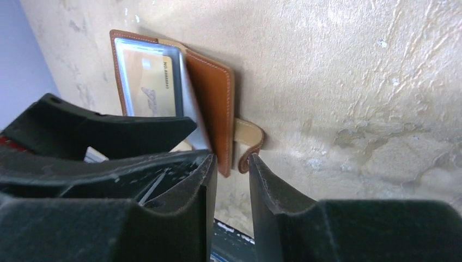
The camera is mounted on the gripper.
As seen in the picture, which way should the gripper move horizontally to close the gap between itself and the gold credit card near (150, 67)?
Answer:
left
In this view, is the card holder near (211, 75) located to the right of the fingertips? Write 1 for yes and 0 for no.
Answer:
0
Assess: does a 9in forward motion of the gripper take the fingertips past the gold credit card near (150, 67)? Write 1 for yes and 0 for no.
Answer:
1
